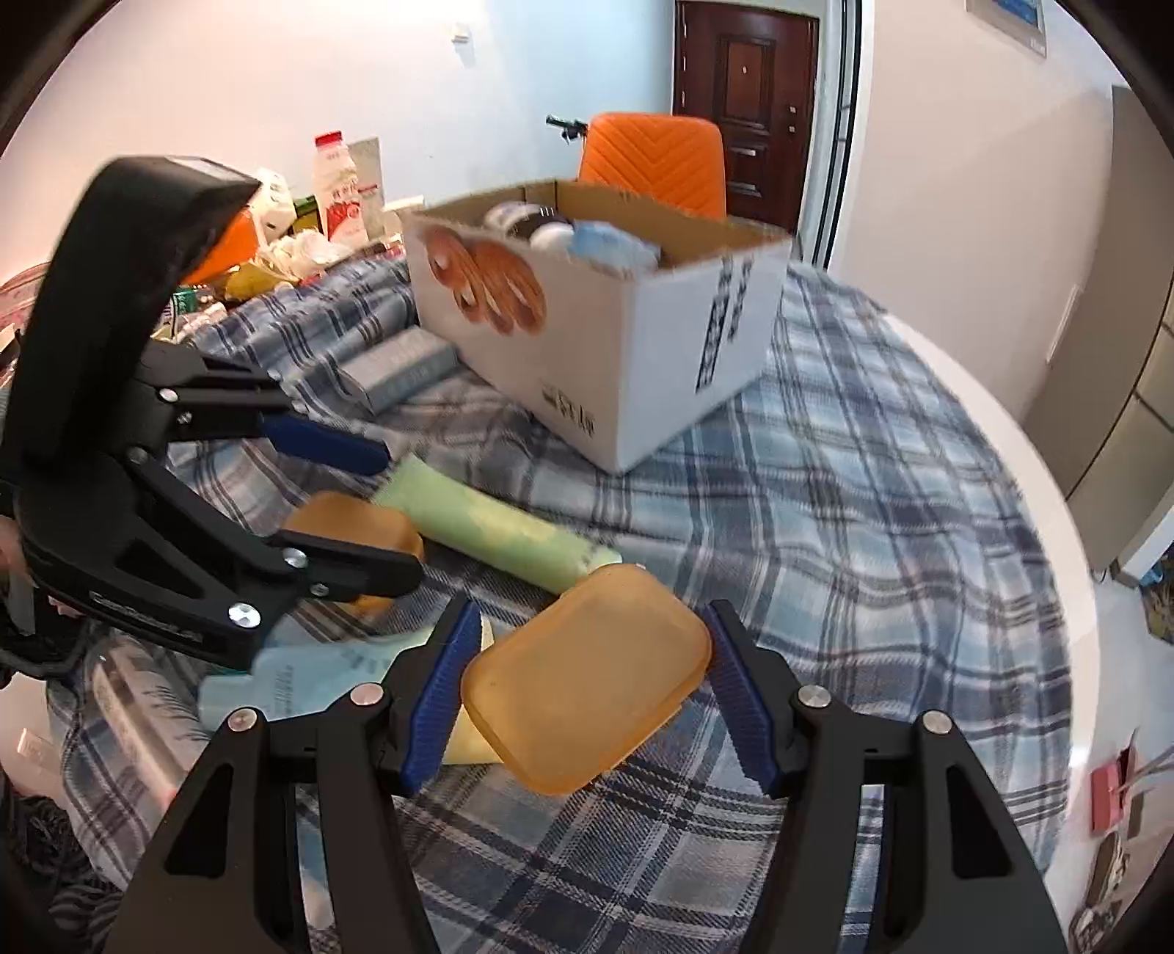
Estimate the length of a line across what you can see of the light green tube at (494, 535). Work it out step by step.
Real span ≈ 2.3 cm
Edge pixels: (482, 561), (509, 505)
Apparent span = √((509 − 482)² + (561 − 505)²) = 62 px
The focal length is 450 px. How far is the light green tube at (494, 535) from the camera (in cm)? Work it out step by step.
Distance from the camera = focal length × real span / apparent span = 450 × 2.3 / 62 = 16.7 cm
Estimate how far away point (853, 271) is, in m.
1.195
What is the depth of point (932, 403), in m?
0.264
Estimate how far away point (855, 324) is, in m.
0.338
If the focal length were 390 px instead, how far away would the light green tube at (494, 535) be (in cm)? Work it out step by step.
Distance from the camera = focal length × real span / apparent span = 390 × 2.3 / 62 = 14.5 cm
